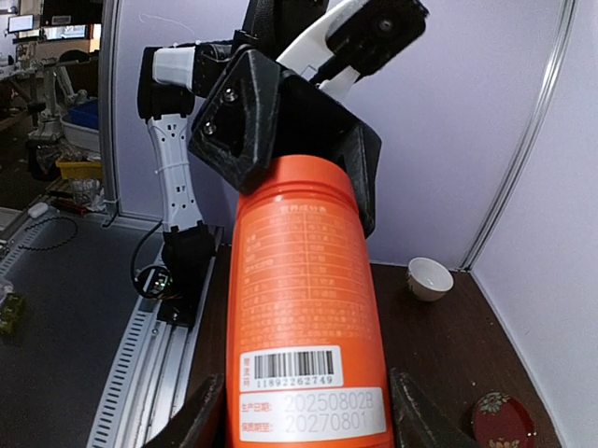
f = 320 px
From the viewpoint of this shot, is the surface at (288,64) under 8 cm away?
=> No.
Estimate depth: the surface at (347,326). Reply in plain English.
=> From where the picture was taken, the surface at (347,326) is about 8.3 cm away.
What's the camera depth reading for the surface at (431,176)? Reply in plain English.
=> Along the camera's viewing axis, the surface at (431,176) is 74.0 cm out.
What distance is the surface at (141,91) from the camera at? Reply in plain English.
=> Relative to the camera, the surface at (141,91) sits at a depth of 42.9 cm.
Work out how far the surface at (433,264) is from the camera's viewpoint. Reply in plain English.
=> The distance from the camera to the surface at (433,264) is 73.1 cm.
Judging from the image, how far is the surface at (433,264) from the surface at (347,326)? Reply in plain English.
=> Taking depth into account, the surface at (433,264) and the surface at (347,326) are 72.0 cm apart.
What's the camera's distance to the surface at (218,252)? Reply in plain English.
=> The camera is separated from the surface at (218,252) by 70.2 cm.
